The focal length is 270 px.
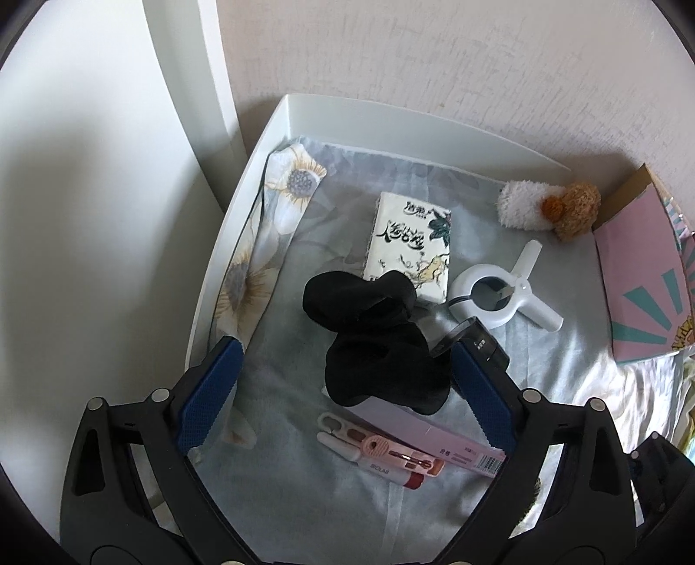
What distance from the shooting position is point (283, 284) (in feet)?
0.435

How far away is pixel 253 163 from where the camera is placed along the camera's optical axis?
0.138 metres

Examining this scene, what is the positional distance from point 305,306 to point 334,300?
17 mm

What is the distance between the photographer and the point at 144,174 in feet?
0.393

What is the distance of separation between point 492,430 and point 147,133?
218mm

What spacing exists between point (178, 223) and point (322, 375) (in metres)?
0.149

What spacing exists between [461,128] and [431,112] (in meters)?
0.025

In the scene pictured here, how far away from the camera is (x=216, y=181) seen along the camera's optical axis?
201 mm

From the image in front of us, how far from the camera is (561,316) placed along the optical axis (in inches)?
5.31

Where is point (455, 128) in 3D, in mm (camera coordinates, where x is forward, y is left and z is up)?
(161, -78, 103)

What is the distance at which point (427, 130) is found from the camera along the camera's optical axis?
0.167 meters

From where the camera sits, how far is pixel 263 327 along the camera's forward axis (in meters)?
0.124

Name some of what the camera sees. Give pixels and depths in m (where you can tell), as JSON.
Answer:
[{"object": "red-tipped tube", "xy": [395, 474], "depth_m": 0.095}, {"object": "crumpled black sock", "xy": [373, 343], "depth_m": 0.104}, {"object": "tissue pack", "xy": [408, 247], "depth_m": 0.141}, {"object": "pink box", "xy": [438, 438], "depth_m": 0.101}, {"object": "black lens", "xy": [477, 340]}, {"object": "white clamp", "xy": [504, 291], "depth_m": 0.138}]

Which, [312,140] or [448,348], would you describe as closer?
[448,348]

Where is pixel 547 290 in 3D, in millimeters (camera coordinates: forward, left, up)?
(143, -135, -13)

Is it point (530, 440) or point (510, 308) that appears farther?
point (510, 308)

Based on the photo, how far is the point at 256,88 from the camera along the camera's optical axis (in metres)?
0.154

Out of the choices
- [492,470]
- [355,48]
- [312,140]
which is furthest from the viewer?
[312,140]
